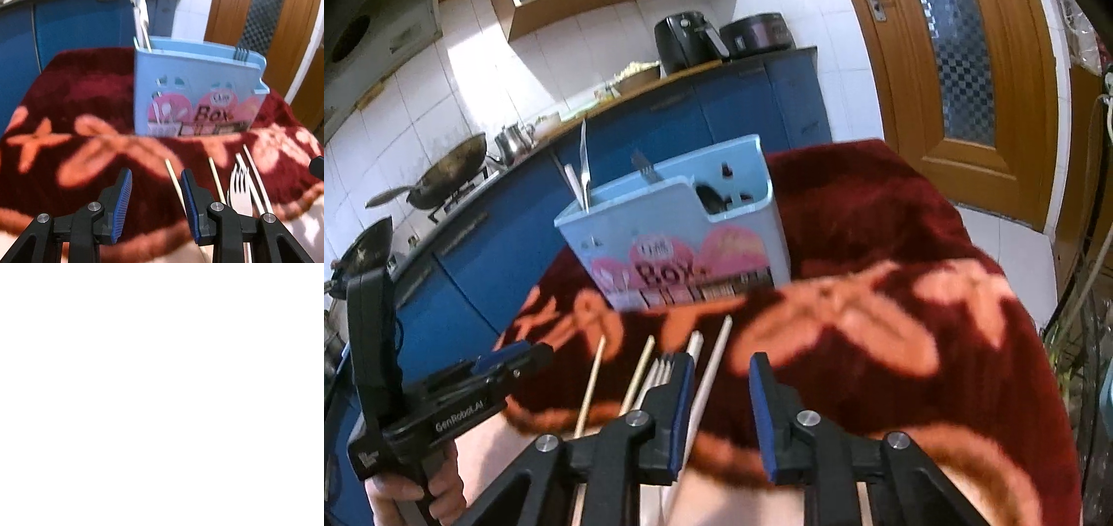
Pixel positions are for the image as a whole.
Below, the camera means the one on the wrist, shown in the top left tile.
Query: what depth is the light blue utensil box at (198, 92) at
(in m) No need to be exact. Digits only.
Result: 0.19
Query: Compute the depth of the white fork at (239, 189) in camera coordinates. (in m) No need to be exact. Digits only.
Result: 0.17
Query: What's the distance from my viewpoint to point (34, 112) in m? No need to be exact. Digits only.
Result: 0.23
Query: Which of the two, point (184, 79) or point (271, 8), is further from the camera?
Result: point (271, 8)
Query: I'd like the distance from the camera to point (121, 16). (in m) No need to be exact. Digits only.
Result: 0.72
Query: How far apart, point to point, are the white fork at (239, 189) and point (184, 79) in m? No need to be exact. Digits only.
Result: 0.13
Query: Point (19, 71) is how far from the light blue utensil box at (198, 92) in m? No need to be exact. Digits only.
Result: 0.54
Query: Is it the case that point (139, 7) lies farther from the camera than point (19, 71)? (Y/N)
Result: N
